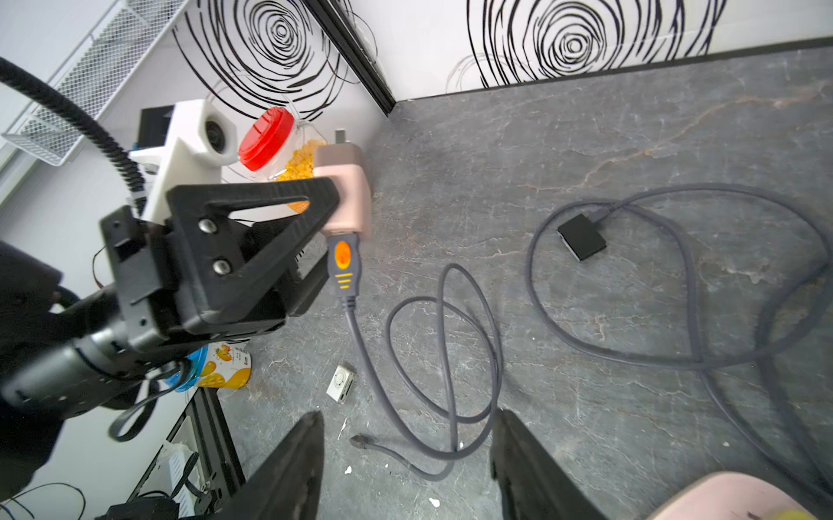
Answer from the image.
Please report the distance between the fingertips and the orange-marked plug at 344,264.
Something like 0.089 m.
